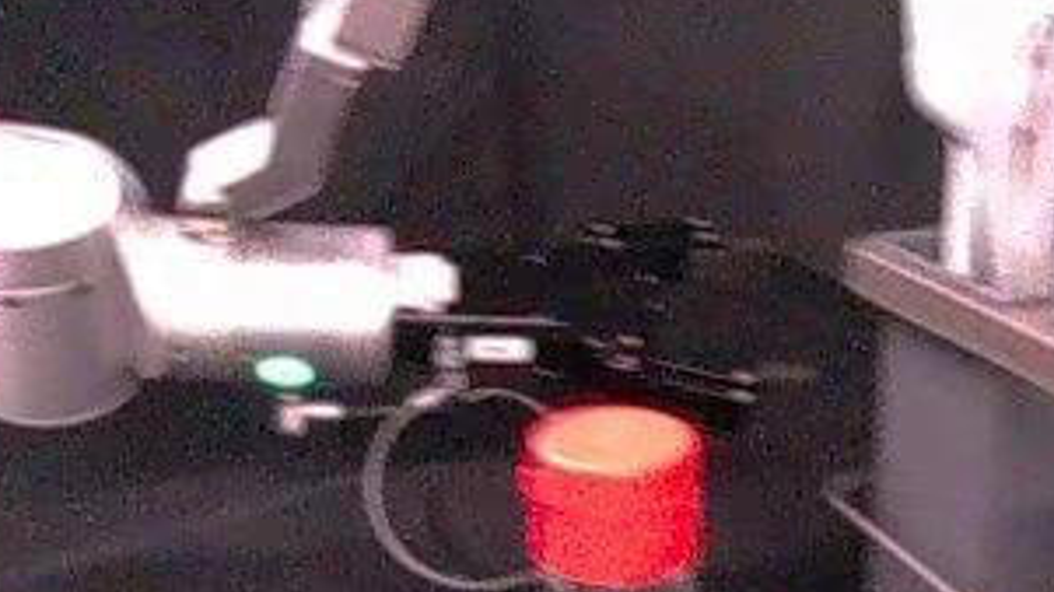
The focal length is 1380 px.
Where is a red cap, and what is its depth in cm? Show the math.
Location: (614, 474)
Endpoints: (611, 408), (611, 586)
Apparent size = 586 − 408 = 178 px
Real size ≈ 3.2 cm
Distance = focal length × real size / apparent size = 1380 × 3.2 / 178 = 24.8 cm
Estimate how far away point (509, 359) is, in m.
0.483
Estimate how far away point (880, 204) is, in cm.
100.4
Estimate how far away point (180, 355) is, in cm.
46.3
